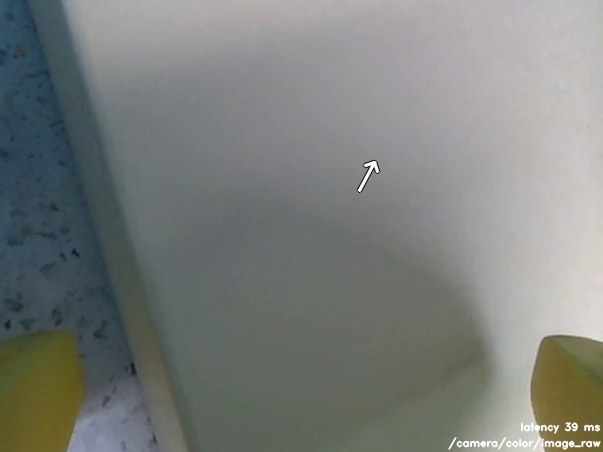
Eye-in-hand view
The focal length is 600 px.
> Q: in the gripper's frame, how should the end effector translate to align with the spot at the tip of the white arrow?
1.0 centimeters right, then 3.0 centimeters up.
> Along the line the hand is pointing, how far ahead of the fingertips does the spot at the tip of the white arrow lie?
Around 1.1 centimeters.
